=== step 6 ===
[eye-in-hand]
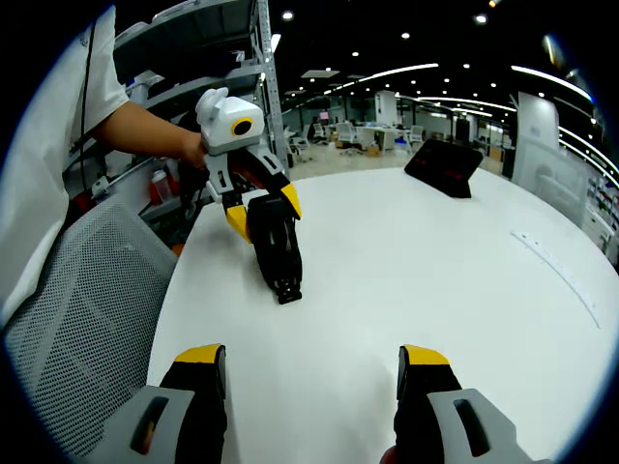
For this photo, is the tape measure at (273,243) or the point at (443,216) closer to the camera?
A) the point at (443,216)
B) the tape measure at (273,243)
B) the tape measure at (273,243)
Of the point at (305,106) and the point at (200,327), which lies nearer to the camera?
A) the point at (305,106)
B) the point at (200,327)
B) the point at (200,327)
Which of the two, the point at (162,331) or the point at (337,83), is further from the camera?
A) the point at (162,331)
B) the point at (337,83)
B) the point at (337,83)
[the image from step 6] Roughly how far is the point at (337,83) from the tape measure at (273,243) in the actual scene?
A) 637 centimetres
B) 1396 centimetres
A) 637 centimetres
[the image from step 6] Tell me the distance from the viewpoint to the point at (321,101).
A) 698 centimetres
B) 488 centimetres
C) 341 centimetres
B) 488 centimetres
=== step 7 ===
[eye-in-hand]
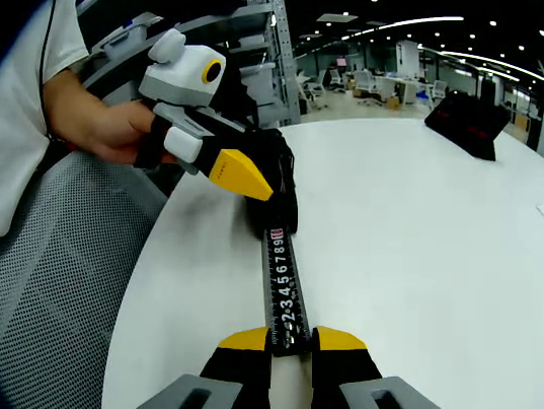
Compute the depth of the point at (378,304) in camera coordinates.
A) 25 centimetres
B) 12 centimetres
B) 12 centimetres
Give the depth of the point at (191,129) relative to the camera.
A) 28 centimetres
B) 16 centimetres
B) 16 centimetres
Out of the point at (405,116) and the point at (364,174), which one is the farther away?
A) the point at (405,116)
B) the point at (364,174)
A) the point at (405,116)
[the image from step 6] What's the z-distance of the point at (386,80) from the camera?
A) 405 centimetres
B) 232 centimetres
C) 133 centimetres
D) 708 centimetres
A) 405 centimetres
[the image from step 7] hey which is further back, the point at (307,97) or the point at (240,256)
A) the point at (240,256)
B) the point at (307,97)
B) the point at (307,97)
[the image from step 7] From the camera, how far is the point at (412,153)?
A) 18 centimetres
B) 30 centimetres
B) 30 centimetres
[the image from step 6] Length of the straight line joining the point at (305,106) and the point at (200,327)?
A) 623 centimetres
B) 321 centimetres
A) 623 centimetres
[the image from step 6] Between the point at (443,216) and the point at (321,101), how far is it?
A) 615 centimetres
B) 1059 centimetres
A) 615 centimetres
